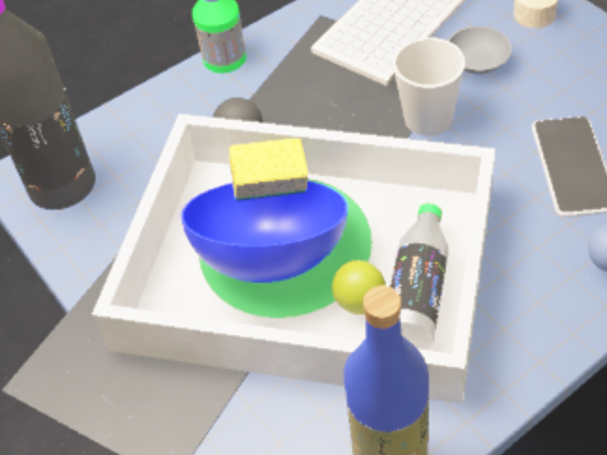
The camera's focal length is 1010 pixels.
Query: Can you tell me whether the spot at x=0, y=53 or the bottle at x=388, y=403 is closer to the camera?
(1) the bottle at x=388, y=403 (2) the spot at x=0, y=53
Result: 1
Query: Tell me: the cup at x=428, y=68 or the spot at x=250, y=276, which is nearer the camera?
(1) the spot at x=250, y=276 (2) the cup at x=428, y=68
Result: 1
Query: Tell me the distance from the viewpoint to the spot at x=592, y=352.
(1) 0.64 m (2) 1.12 m
Result: 2
